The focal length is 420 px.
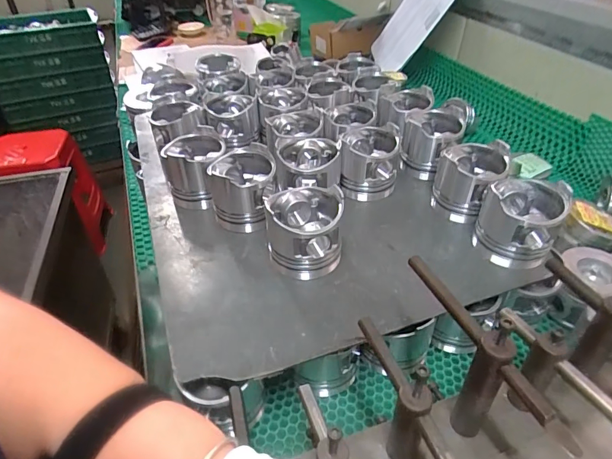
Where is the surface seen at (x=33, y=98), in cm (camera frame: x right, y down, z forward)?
(-139.9, -67.2, 215.5)

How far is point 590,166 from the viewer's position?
88.2 centimetres

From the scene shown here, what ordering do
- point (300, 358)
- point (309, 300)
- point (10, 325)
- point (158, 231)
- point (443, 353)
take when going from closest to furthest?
point (10, 325), point (300, 358), point (309, 300), point (443, 353), point (158, 231)

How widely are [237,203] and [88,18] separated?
6.999ft

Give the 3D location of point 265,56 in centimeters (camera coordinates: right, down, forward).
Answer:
(-12.0, -51.6, 125.3)

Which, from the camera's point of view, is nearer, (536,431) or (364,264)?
(536,431)

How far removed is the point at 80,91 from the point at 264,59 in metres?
1.350

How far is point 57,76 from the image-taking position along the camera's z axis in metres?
2.103

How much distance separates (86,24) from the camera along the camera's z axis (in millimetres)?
2093

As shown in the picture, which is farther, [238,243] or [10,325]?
[238,243]

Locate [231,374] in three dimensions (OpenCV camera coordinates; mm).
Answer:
(-75, 147, 425)

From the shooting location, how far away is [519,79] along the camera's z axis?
1.080m

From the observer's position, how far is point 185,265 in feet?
1.850

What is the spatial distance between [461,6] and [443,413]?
107.4 centimetres

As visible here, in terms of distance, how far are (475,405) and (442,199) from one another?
1.221ft

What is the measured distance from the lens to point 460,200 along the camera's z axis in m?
0.611

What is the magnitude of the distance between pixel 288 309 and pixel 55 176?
99.1 cm

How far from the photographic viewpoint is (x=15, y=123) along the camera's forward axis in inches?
85.46

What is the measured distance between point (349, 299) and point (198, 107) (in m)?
0.491

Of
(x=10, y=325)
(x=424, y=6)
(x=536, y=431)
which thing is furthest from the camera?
(x=424, y=6)

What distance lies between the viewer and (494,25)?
1.061 meters

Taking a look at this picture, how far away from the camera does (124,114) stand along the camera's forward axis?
1090mm

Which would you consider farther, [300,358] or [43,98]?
[43,98]
